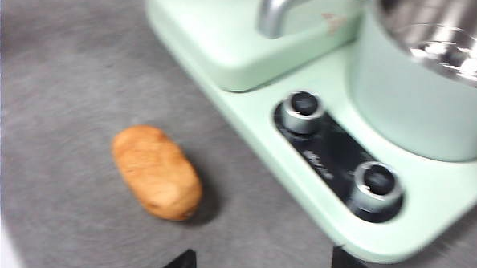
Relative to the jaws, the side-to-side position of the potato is 3.2 inches left.
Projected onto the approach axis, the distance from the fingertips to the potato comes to 6.4 inches.
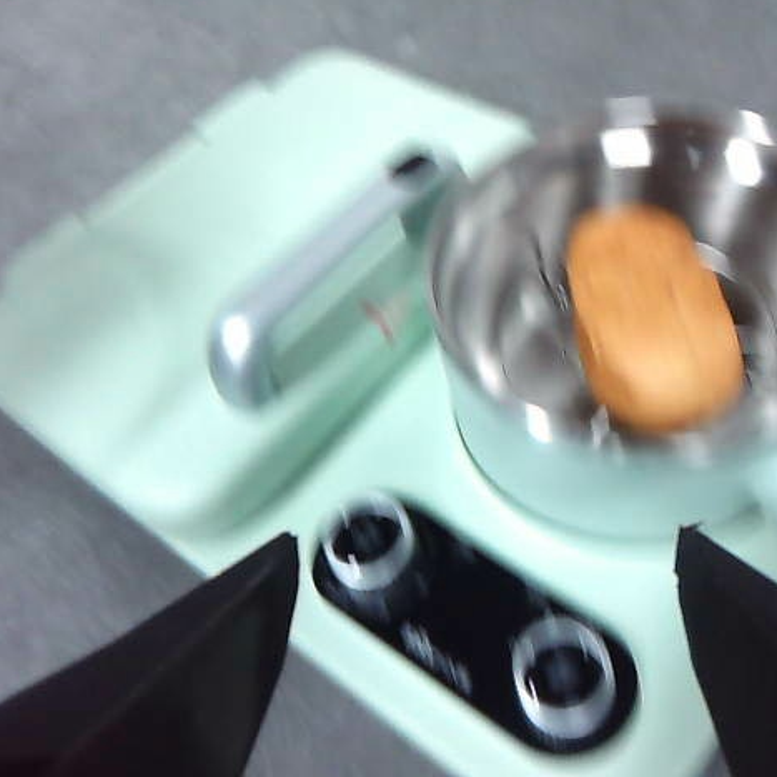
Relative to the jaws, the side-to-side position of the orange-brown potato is 2.1 inches right.
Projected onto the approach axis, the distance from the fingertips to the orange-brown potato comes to 5.0 inches.
